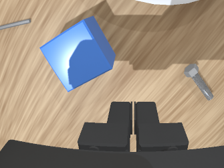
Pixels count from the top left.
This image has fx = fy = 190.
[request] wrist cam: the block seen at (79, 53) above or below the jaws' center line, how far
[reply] 3.6 cm up
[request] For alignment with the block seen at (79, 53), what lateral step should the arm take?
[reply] 3.7 cm to the left
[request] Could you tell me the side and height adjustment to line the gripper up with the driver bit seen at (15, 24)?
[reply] 11.3 cm to the left and 5.8 cm up
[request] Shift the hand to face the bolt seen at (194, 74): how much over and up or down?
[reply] 5.5 cm to the right and 0.9 cm up
